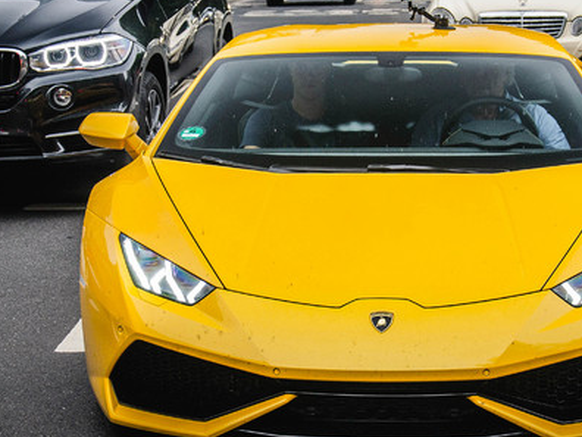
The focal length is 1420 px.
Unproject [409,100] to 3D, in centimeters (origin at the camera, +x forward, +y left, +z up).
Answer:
(523, -44, 43)

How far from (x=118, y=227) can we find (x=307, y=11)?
2493cm

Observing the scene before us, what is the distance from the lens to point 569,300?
3861 mm

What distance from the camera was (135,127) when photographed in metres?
5.38

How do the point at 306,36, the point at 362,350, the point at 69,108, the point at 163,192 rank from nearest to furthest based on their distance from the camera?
the point at 362,350 → the point at 163,192 → the point at 306,36 → the point at 69,108

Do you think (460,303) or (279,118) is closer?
(460,303)

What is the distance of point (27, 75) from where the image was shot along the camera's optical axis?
793cm

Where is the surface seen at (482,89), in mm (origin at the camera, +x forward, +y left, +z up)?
(5269, -716, 483)

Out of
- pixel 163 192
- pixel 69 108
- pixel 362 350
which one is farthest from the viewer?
pixel 69 108

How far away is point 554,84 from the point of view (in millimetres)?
5242

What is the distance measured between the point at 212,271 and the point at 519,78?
1778 millimetres

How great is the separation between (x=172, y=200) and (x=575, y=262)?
1.29m

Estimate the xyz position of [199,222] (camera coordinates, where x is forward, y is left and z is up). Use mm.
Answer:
(4298, 277, -13)

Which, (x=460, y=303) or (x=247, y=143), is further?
(x=247, y=143)

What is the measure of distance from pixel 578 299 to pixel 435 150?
1197mm

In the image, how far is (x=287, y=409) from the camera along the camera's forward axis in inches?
151

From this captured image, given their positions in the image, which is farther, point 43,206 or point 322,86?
point 43,206

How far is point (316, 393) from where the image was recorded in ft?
12.4

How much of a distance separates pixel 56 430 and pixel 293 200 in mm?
1026

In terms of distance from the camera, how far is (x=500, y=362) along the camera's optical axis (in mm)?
3737

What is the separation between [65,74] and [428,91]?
130 inches

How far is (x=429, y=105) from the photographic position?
5220mm

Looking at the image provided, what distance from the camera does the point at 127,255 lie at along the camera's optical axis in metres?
4.20
